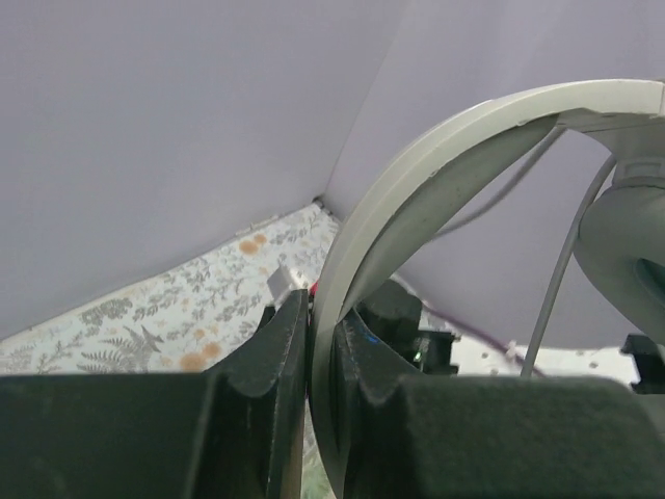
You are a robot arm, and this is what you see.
Depth estimate for the point at (173, 179), please. (Unit: centimeters) Just the number. Answer: 65.5
Which of the point at (377, 95) or the point at (167, 189) is the shorter distance from the camera? Answer: point at (167, 189)
how far is the point at (577, 185) from the point at (173, 179) in real life
(Unit: centimeters) Just the number. Answer: 68.9
Tell me the distance from the camera to the point at (617, 112). (Unit: centimeters) Just the number. Answer: 11.0
